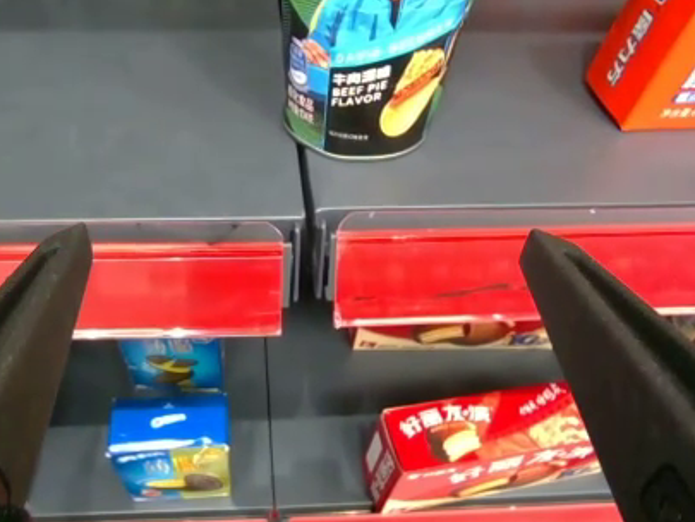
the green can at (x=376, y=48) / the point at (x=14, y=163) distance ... 15.0 centimetres
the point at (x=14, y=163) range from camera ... 21.3 centimetres
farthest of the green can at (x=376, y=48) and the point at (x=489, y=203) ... the point at (x=489, y=203)
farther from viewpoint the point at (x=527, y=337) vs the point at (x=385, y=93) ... the point at (x=527, y=337)
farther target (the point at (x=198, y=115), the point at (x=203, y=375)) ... the point at (x=203, y=375)
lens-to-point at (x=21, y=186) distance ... 20.6 centimetres
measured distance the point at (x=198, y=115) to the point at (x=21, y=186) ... 8.0 centimetres
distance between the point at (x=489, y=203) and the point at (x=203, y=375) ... 39.7 centimetres
